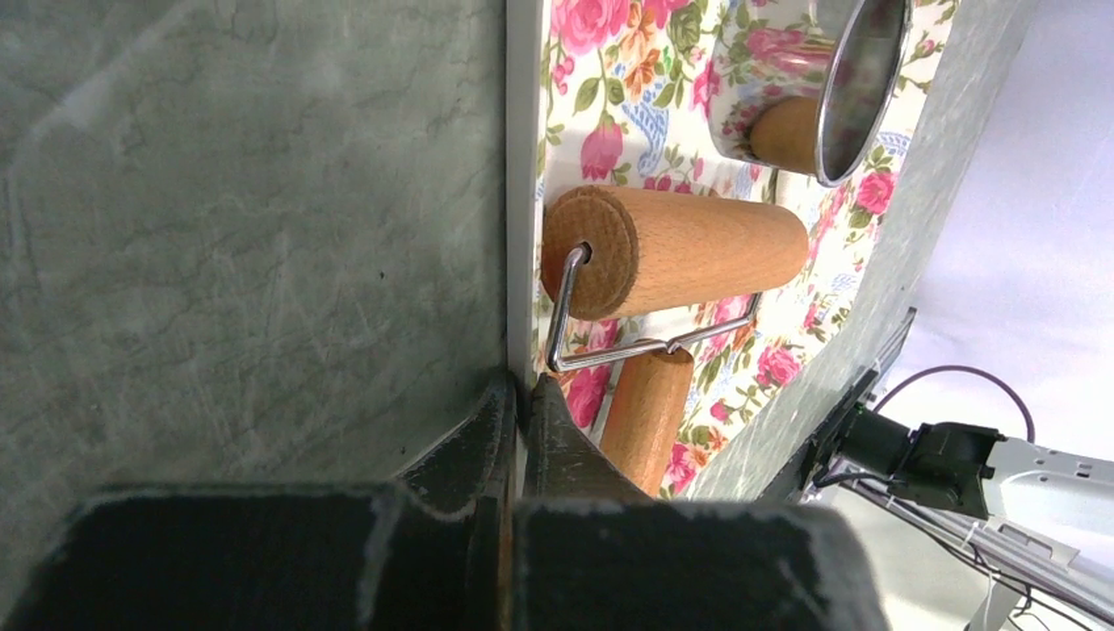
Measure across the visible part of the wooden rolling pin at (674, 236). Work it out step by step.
Real span ~ 2.6 cm
Opposite edges: (674, 193), (674, 306)
Span in the image = 306 - 193 = 113 px
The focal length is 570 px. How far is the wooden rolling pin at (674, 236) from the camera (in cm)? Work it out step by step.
Distance = focal length * real span / span in the image = 570 * 2.6 / 113 = 13.1 cm
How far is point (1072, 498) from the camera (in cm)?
48.1
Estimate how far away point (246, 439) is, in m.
0.10
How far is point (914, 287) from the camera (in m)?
0.71
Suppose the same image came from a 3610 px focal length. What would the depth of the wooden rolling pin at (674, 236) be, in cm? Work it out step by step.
Distance = focal length * real span / span in the image = 3610 * 2.6 / 113 = 83.1 cm
